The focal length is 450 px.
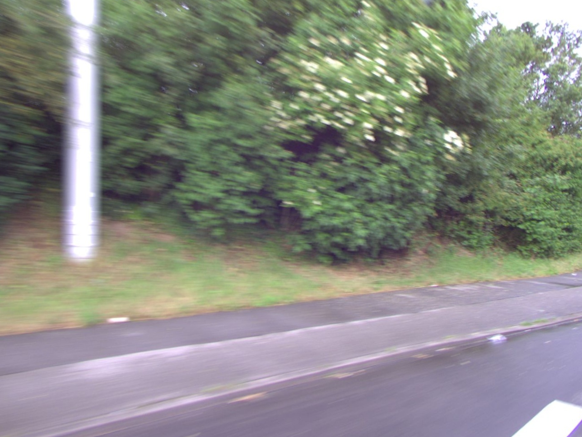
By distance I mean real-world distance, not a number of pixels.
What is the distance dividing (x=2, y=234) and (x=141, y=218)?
233 centimetres

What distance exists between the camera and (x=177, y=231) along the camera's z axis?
8.23 m

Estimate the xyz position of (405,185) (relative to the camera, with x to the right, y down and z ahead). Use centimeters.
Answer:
(220, -61, 885)

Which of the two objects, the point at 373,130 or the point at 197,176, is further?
the point at 373,130

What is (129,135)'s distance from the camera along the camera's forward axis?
7546mm

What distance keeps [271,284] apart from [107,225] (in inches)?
122

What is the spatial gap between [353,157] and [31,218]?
5.83 metres

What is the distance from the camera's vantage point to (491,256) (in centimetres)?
1248

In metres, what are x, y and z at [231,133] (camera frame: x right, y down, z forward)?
(-0.99, -1.36, 7.36)

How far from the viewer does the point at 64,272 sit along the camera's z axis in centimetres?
636

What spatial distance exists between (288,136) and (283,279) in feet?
8.01

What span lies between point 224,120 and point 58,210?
3218 mm

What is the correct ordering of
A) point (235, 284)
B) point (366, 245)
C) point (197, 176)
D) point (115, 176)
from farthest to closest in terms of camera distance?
point (366, 245) → point (115, 176) → point (197, 176) → point (235, 284)

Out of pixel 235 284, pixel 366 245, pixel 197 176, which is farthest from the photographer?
pixel 366 245

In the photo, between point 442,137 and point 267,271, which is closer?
point 267,271

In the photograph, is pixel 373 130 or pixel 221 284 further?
pixel 373 130

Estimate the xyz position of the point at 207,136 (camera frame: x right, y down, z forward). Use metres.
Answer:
(-1.45, -1.37, 7.70)

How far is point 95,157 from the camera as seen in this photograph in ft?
22.8

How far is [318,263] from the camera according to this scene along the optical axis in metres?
9.27

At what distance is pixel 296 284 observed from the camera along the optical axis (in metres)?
7.67

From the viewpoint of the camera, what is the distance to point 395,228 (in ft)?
30.5

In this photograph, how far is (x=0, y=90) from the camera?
5773 mm

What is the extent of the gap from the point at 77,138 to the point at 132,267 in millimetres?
2132
